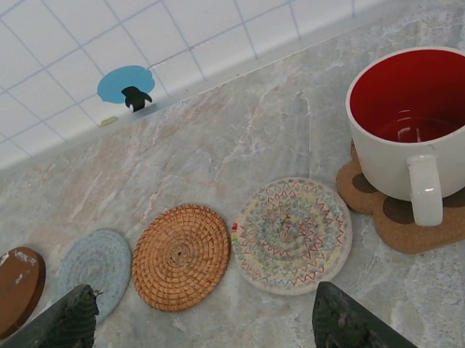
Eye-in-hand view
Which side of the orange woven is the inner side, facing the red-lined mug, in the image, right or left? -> Right.
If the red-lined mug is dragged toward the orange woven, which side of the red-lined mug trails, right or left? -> Right.
